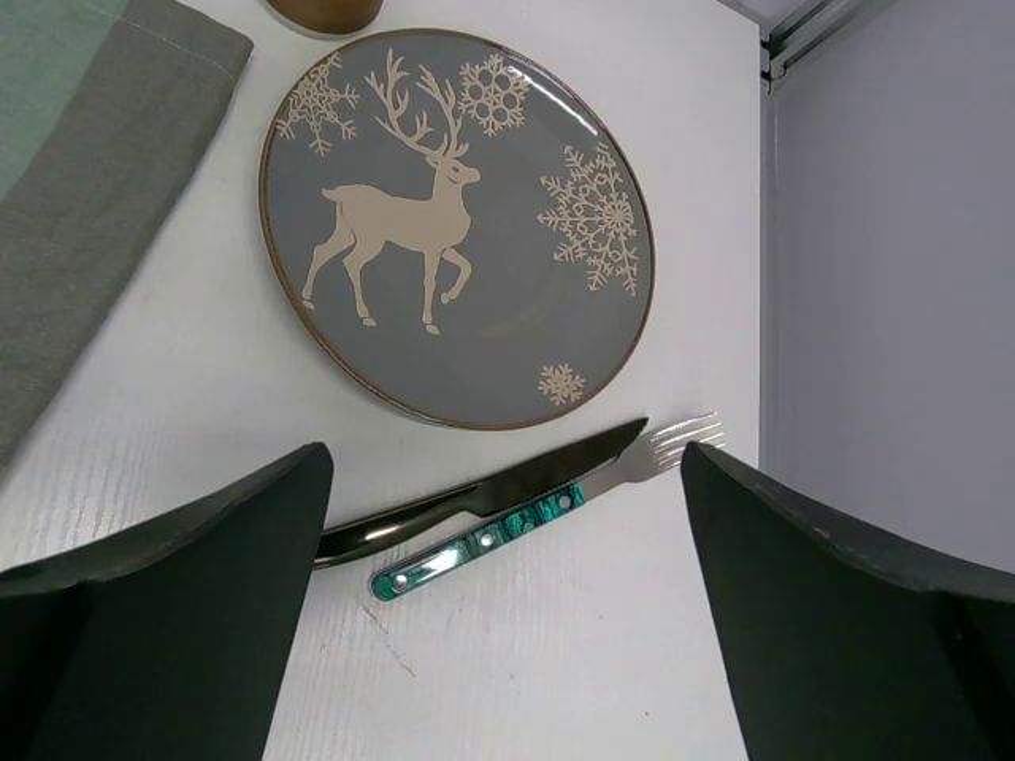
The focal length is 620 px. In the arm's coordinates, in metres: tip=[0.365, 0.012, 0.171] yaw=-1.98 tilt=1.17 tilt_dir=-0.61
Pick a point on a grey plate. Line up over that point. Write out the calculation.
Grey plate: at (455, 221)
Spot straight below the gripper: (367, 498)
Gap right in the picture ≈ 0.037 m
Gap up in the picture ≈ 0.144 m
Picture right, in the arm's axes = (cos(yaw), sin(yaw)) = (cos(-1.98), sin(-1.98)) = (-0.398, -0.917)
Picture up, in the arm's axes = (-sin(yaw), cos(yaw)) = (0.917, -0.398)
Move = gap right · picture right + gap up · picture up = 0.037 · (-0.398, -0.917) + 0.144 · (0.917, -0.398) = (0.117, -0.091) m
Target = tip + move = (0.365, 0.012) + (0.117, -0.091) = (0.482, -0.079) m
Distance to move = √(0.117² + (-0.091)²) = 0.148 m
Already lined up (within 0.02 m)? 0.148 ≥ 0.02, so no
